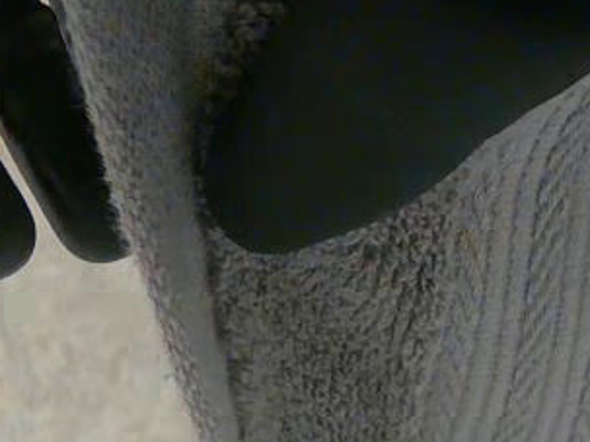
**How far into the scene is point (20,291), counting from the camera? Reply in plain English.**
That's 0.641 m.

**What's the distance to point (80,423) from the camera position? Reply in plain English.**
Maybe 0.657 m.

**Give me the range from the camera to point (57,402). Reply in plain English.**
0.650 m.

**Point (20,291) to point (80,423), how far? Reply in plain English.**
Roughly 0.131 m in a straight line.

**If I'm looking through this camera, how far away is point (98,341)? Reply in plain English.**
0.665 m from the camera.

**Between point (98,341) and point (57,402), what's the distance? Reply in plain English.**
Around 0.064 m.

